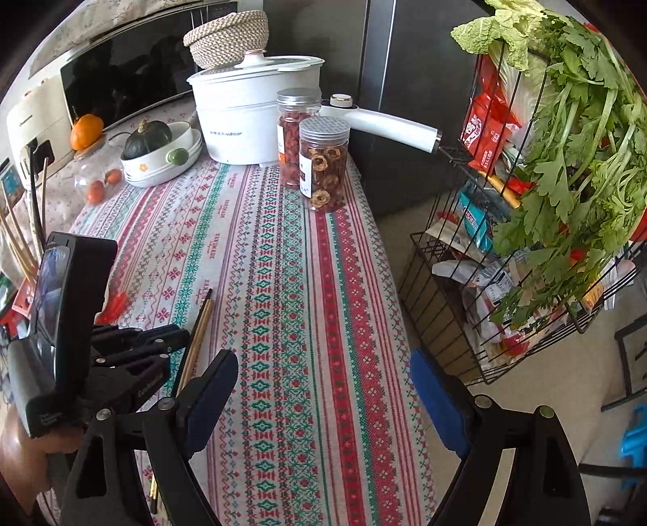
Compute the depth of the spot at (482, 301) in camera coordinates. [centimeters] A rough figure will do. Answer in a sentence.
I'd estimate 30 cm.

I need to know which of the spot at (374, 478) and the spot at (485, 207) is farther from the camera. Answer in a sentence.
The spot at (485, 207) is more distant.

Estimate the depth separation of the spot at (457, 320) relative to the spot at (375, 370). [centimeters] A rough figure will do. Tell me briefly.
Around 16 cm deeper.

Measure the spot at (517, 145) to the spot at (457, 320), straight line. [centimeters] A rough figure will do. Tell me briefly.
Looks like 28 cm.

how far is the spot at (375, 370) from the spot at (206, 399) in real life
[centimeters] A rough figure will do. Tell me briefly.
Roughly 16 cm.

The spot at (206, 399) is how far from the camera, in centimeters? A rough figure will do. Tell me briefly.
8 cm, roughly.

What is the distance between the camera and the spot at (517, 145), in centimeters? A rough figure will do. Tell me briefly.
Around 18 cm.

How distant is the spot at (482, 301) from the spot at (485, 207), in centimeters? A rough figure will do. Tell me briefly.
About 13 cm.

